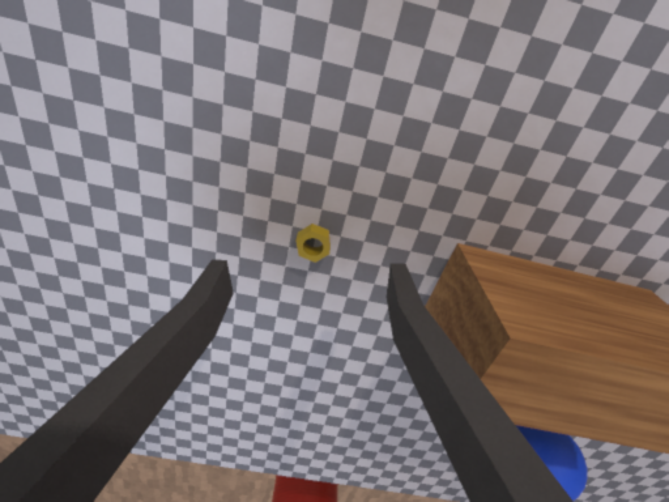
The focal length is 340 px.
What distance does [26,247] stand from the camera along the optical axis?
148mm

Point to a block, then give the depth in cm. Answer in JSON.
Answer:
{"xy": [559, 345], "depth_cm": 9.8}

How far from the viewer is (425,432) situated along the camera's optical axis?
0.210 meters

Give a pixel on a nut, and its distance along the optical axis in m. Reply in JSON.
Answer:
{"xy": [310, 250], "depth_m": 0.141}

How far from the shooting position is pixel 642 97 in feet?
0.362

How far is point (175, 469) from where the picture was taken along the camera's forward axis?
2078 millimetres

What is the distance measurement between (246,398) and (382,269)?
4.60 inches

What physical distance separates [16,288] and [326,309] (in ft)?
0.481

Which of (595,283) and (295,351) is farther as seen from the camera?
(295,351)

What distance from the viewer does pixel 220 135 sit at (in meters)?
0.121

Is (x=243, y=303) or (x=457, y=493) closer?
(x=243, y=303)

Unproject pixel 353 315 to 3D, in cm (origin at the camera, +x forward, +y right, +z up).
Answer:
(16.3, 0.9, -3.1)

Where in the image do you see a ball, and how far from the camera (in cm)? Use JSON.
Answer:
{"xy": [559, 458], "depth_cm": 16.9}

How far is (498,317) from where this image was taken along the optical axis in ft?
0.335

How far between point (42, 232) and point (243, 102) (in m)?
0.106

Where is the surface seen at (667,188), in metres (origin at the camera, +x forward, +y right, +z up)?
(0.126, 0.123, 0.023)

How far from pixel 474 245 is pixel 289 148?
84mm

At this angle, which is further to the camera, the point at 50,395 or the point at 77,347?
the point at 50,395

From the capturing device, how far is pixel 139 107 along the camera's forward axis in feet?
0.384

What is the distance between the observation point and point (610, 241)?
0.138m
